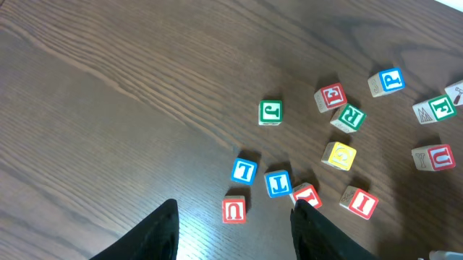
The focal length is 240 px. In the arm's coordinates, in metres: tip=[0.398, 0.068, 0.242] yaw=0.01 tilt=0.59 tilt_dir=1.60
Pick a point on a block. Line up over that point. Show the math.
Block: at (340, 154)
Spot straight below the gripper: (234, 177)
Offset right in the image ≈ 0.139 m
Offset up in the image ≈ 0.033 m
Image right, in the arm's axes = (cos(yaw), sin(yaw)) = (cos(0.01), sin(0.01)) = (1.000, 0.010)
Image up, in the arm's axes = (-sin(yaw), cos(yaw)) = (-0.010, 1.000)
Move = offset right * image right + offset up * image up = 0.139 * (1.000, 0.010) + 0.033 * (-0.010, 1.000) = (0.139, 0.034) m
Target = tip + move = (0.398, 0.068) + (0.139, 0.034) = (0.537, 0.102) m
Distance to move = sqrt(0.139^2 + 0.034^2) = 0.143 m
Already lined up (within 0.02 m)? 0.143 >= 0.02, so no
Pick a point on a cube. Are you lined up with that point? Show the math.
Cube: at (359, 201)
Spot straight below the gripper: (234, 177)
Offset right in the image ≈ 0.162 m
Offset up in the image ≈ -0.030 m
Image right, in the arm's axes = (cos(yaw), sin(yaw)) = (cos(0.01), sin(0.01)) = (1.000, 0.010)
Image up, in the arm's axes = (-sin(yaw), cos(yaw)) = (-0.010, 1.000)
Move = offset right * image right + offset up * image up = 0.162 * (1.000, 0.010) + (-0.030) * (-0.010, 1.000) = (0.162, -0.028) m
Target = tip + move = (0.398, 0.068) + (0.162, -0.028) = (0.560, 0.040) m
Distance to move = sqrt(0.162^2 + (-0.028)^2) = 0.164 m
Lined up (within 0.02 m)? 0.164 >= 0.02, so no
